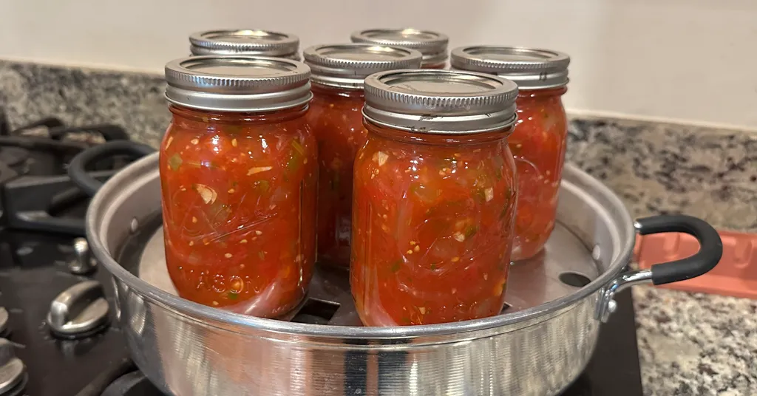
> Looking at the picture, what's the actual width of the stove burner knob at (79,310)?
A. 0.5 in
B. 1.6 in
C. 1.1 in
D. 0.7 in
B.
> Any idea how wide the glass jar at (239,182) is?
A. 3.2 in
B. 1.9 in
A.
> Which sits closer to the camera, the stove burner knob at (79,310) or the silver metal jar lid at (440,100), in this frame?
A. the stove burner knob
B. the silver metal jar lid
B.
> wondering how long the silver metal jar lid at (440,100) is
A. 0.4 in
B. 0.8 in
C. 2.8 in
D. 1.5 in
C.
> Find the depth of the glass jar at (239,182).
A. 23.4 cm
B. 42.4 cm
B.
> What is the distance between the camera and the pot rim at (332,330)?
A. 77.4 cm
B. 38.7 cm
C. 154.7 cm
B.
